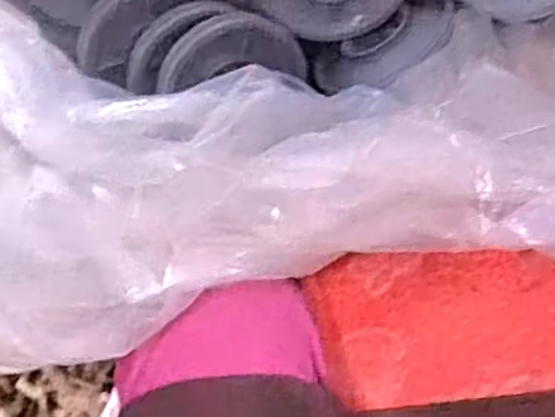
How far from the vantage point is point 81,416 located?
626mm

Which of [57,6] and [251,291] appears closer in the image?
[251,291]

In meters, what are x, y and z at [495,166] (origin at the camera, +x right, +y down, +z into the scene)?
(0.138, -0.026, 0.468)

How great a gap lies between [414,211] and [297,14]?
10.27 inches

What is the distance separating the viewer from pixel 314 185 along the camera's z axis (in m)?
0.426

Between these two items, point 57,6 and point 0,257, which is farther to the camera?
point 57,6

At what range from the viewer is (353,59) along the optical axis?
0.644m

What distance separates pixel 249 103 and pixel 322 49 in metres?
0.231

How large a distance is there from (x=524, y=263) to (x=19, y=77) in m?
0.347

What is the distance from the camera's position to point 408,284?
495mm

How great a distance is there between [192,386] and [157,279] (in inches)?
2.83

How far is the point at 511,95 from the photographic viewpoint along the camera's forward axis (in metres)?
0.500

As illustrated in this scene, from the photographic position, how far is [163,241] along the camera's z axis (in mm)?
464

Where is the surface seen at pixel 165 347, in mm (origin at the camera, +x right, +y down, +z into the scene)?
(-66, 81, 447)

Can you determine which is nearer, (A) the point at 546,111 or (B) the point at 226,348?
(B) the point at 226,348

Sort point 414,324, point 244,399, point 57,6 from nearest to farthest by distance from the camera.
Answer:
1. point 244,399
2. point 414,324
3. point 57,6

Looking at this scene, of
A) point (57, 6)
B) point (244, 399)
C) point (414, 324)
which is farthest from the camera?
point (57, 6)

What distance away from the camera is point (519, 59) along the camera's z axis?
0.559 meters

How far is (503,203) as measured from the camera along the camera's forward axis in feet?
1.508

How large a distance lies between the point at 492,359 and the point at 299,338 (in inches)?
4.85

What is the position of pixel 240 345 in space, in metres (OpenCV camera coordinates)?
(-0.022, 0.080, 0.444)

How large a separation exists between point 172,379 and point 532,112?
0.941 ft

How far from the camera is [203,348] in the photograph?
0.445 metres
